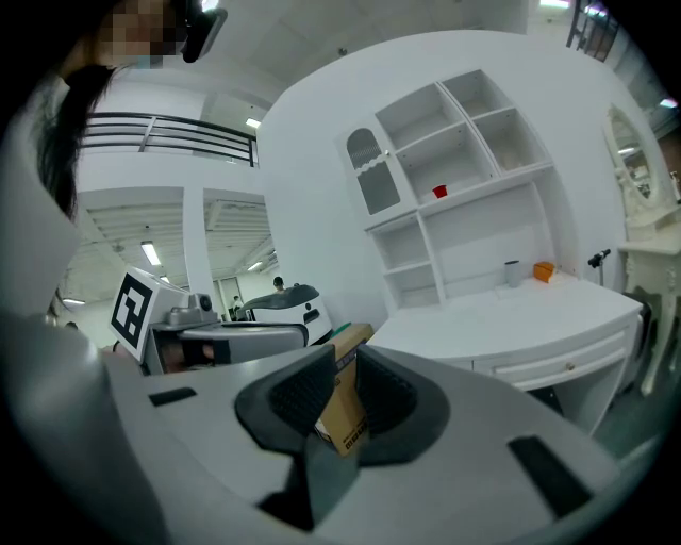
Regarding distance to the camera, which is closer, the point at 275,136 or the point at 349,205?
the point at 349,205

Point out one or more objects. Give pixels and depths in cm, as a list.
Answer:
- cardboard box [347,416]: 76.0 cm

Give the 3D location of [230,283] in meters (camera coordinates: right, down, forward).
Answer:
(-4.453, 0.559, 5.582)

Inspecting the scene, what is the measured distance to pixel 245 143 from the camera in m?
1.980

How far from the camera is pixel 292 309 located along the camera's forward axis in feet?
3.389

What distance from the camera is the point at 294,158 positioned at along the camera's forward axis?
1.492 m

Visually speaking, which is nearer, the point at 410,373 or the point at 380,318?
the point at 410,373

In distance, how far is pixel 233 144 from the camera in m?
1.839

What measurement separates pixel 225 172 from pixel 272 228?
0.946 meters

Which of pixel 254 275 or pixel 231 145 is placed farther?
pixel 254 275

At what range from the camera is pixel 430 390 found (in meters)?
0.053

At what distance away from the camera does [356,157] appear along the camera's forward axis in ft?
2.650

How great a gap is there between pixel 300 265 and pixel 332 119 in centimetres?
144.4

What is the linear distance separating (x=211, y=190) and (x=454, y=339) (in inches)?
94.41

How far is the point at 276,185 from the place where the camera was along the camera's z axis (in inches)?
68.36

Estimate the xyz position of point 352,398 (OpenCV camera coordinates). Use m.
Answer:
(0.057, 0.777, 0.815)

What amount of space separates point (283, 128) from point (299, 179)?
35.47 inches

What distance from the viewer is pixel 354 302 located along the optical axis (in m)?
1.272
